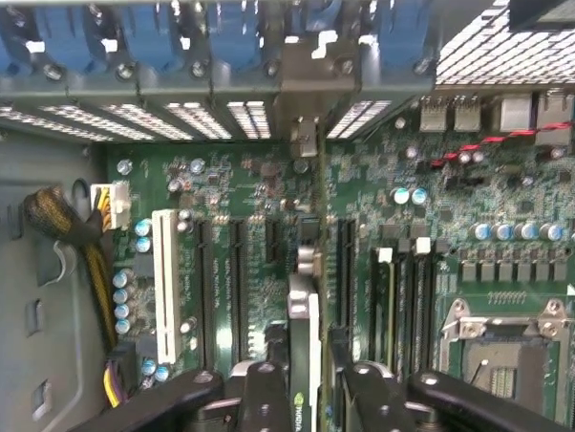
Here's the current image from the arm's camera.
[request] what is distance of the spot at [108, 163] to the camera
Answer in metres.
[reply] 0.212 m
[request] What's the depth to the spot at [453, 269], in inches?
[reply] 8.6 in
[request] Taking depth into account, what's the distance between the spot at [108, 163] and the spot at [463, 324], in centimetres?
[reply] 22.4 cm
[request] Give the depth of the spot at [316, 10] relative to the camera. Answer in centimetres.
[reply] 9.3 cm
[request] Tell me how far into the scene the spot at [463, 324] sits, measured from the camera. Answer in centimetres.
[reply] 21.7 cm
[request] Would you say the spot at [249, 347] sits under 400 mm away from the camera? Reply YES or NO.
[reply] YES
